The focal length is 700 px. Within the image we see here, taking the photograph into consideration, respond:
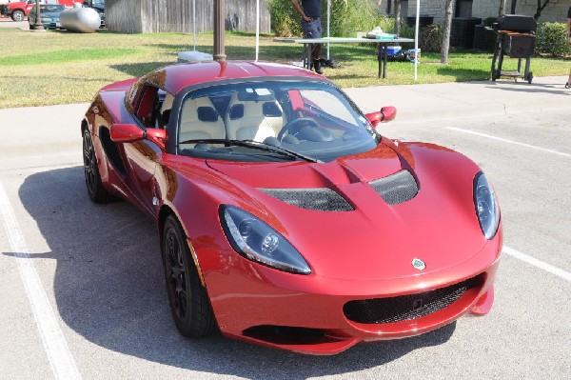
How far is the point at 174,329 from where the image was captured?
12.7ft

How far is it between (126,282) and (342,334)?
1.90 m

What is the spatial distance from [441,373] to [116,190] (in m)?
3.13

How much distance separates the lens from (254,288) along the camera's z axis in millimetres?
3172

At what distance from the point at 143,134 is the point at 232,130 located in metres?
0.56

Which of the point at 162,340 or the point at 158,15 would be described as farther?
the point at 158,15

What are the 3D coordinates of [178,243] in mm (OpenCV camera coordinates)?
(-562, 280, 3654)

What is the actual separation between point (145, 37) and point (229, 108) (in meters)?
23.5

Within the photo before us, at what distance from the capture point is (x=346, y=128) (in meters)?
4.62

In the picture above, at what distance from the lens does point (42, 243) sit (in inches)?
209

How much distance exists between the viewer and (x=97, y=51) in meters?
19.7

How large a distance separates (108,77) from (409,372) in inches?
442

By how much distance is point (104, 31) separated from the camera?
105ft

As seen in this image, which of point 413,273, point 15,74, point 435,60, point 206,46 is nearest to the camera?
point 413,273

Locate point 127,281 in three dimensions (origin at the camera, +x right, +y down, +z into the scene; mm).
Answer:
(-1039, 599, 4566)

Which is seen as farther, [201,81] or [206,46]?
[206,46]

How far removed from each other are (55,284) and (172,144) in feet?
4.01

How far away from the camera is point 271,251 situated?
3240 millimetres

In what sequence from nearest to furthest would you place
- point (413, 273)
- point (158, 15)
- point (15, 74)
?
point (413, 273), point (15, 74), point (158, 15)

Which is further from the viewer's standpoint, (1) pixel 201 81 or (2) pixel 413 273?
(1) pixel 201 81

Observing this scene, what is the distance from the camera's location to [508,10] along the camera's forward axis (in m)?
24.3

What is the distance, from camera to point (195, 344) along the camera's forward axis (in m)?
3.69

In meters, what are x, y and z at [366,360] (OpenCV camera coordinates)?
(0.41, 0.86, 3.52)
